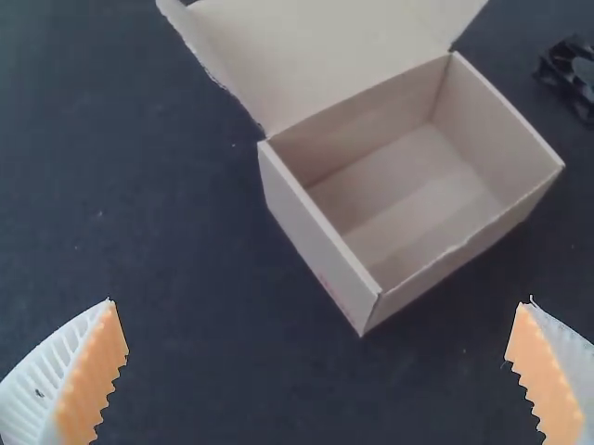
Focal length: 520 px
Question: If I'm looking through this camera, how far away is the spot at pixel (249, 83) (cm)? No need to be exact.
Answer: Looks like 32 cm.

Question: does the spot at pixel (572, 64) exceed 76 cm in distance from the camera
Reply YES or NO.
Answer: NO

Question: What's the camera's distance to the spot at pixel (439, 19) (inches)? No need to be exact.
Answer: Looks like 14 in.

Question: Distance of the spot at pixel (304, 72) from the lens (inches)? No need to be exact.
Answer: Somewhere near 13 in.

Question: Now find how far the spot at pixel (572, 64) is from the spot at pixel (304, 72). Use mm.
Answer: approx 330 mm

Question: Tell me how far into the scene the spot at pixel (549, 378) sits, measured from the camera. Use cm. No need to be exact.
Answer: The spot at pixel (549, 378) sits about 10 cm away.

